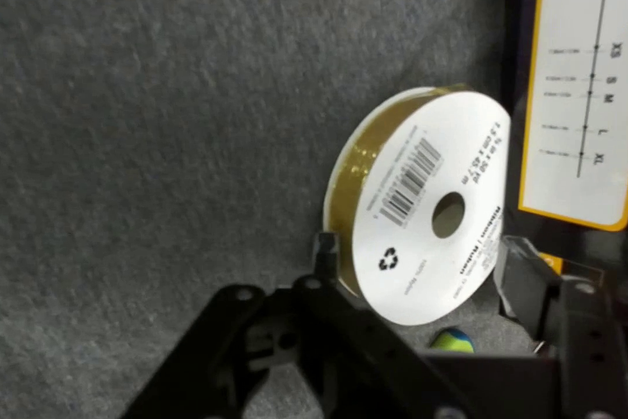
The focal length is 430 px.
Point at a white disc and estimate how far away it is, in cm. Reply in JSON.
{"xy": [420, 271], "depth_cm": 17.5}
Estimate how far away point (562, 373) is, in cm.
8.1
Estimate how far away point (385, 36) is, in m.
0.157
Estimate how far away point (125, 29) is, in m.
0.115
